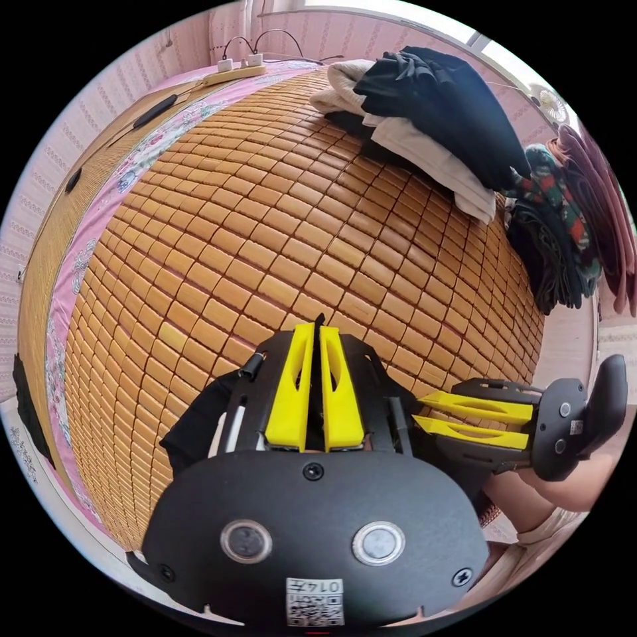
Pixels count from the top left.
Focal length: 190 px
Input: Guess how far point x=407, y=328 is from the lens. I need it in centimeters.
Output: approx. 21.1 cm
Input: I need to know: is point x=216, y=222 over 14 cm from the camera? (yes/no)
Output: yes
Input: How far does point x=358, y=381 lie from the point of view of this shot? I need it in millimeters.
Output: approx. 82 mm
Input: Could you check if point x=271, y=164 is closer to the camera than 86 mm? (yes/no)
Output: no
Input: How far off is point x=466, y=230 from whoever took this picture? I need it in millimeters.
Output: approx. 234 mm
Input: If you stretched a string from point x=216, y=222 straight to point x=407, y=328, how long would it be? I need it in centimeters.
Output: approx. 27.0 cm
